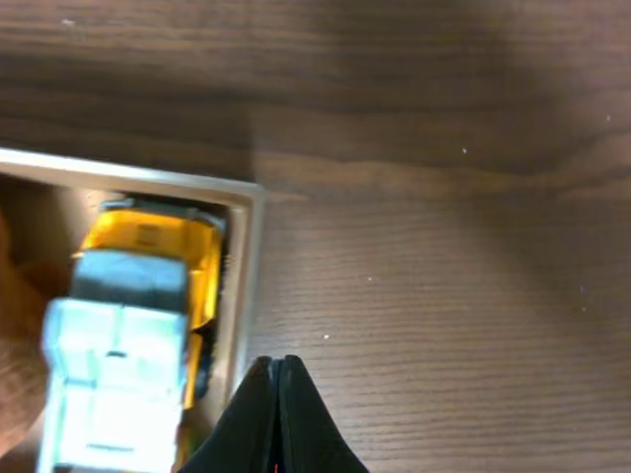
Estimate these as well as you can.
Between the toy car at x=126, y=355 and the point at x=512, y=224, the one closer to the camera is the toy car at x=126, y=355.
From the camera's viewpoint, the farther of the point at x=130, y=358 and the point at x=264, y=122 is the point at x=264, y=122.
The point at x=355, y=423 lies at roughly 22.9 cm from the camera.
In this photo, of the point at x=28, y=50 and the point at x=80, y=283, the more distant one is the point at x=28, y=50.
